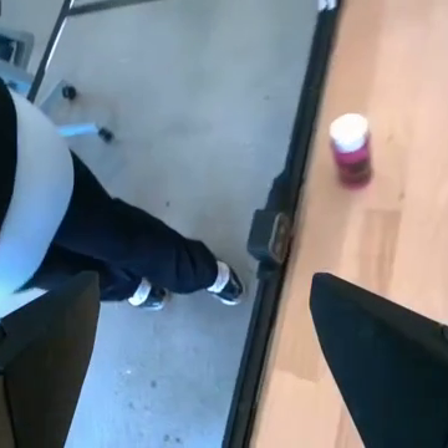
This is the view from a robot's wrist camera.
[INFO] planar gripper move to the pink bottle: 144 mm to the right, then 12 mm up
[INFO] the pink bottle z-depth: 345 mm
